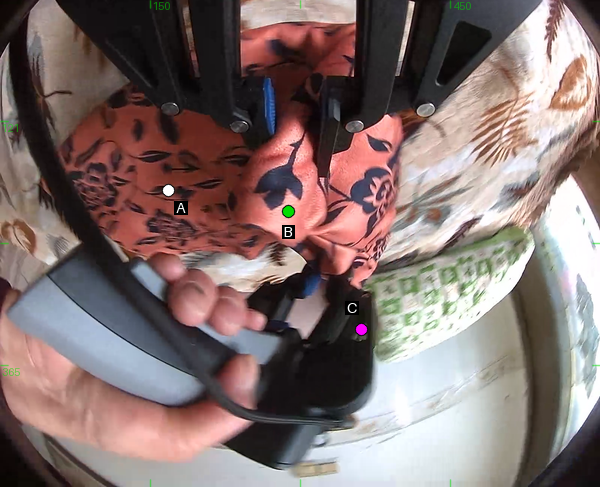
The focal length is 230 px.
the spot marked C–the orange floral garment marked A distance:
23 centimeters
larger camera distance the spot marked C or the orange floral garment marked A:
the orange floral garment marked A
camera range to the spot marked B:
11 centimeters
